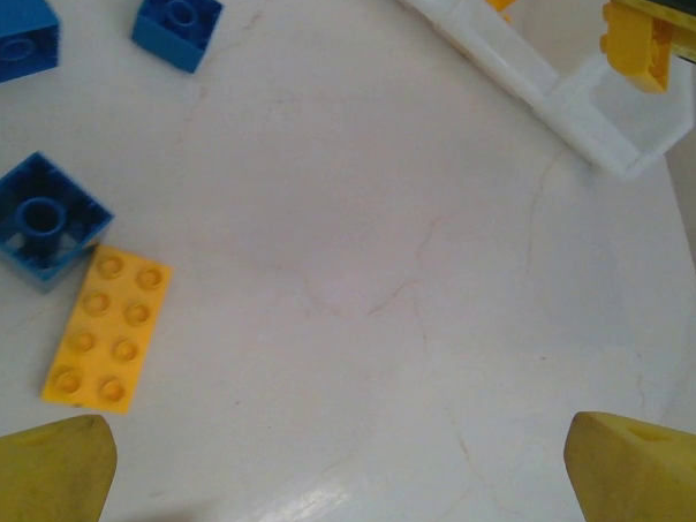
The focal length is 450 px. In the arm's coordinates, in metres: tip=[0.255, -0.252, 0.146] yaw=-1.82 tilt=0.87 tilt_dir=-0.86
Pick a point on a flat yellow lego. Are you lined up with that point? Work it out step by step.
Flat yellow lego: at (108, 327)
Spot straight below the gripper: (175, 405)
Gap right in the picture ~ -0.031 m
Gap up in the picture ~ 0.032 m
Picture right, in the arm's axes = (cos(yaw), sin(yaw)) = (cos(-1.82), sin(-1.82)) = (-0.247, -0.969)
Picture up, in the arm's axes = (-sin(yaw), cos(yaw)) = (0.969, -0.247)
Move = gap right * picture right + gap up * picture up = -0.031 * (-0.247, -0.969) + 0.032 * (0.969, -0.247) = (0.039, 0.022) m
New position = tip + move = (0.255, -0.252) + (0.039, 0.022) = (0.294, -0.230) m
Distance to move = sqrt(0.039**2 + 0.022**2) = 0.045 m
Lined up (within 0.02 m)? 0.045 >= 0.02, so no
